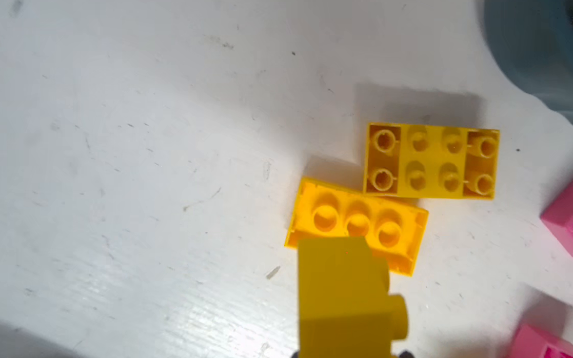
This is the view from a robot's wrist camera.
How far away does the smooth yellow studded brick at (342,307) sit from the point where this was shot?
6.9 centimeters
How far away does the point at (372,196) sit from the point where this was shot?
15.7 centimeters
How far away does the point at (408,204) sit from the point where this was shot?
16.0 centimeters
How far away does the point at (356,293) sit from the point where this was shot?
7.3 centimeters
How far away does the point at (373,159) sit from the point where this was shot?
15.2 centimeters
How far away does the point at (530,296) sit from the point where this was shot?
17.2 centimeters
